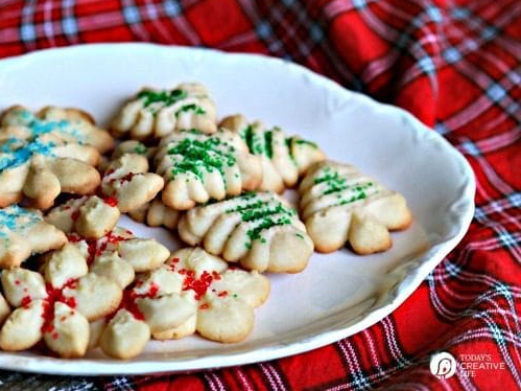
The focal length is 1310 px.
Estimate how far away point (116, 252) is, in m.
0.411
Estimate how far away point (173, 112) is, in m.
0.479
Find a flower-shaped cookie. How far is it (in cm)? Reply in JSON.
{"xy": [185, 304], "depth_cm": 39.5}
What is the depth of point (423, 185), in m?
0.483
